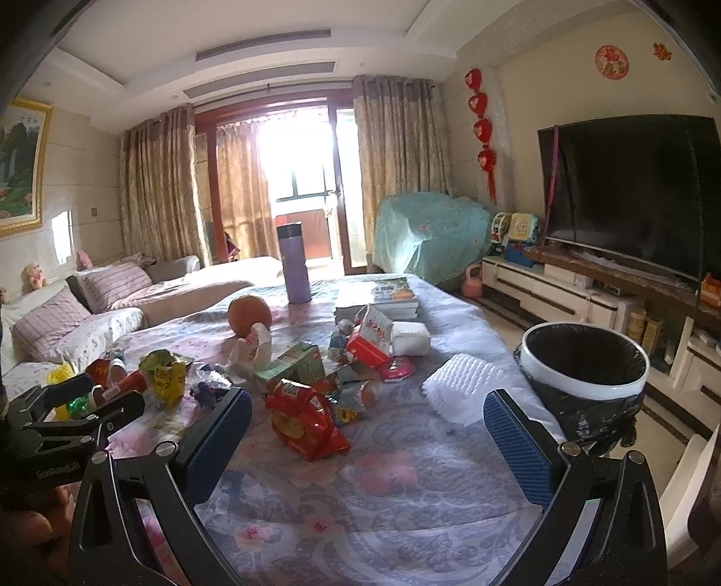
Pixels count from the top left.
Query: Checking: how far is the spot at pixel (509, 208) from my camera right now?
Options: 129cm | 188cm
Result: 188cm
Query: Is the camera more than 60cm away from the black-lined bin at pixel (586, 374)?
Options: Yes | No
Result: No
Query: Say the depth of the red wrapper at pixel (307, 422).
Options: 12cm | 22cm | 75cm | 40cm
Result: 22cm
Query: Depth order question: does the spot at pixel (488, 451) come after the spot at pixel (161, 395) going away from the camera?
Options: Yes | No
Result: No
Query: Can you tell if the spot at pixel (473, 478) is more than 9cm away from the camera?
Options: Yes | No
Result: Yes
